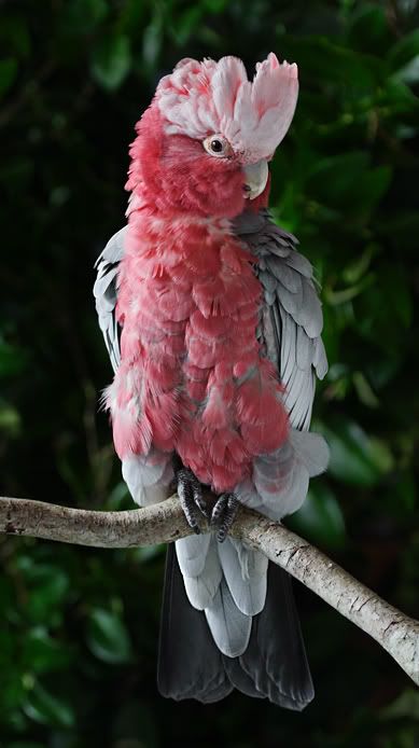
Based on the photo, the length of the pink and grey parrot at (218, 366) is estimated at 32 cm.
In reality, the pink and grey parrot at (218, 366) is 11 cm wide.
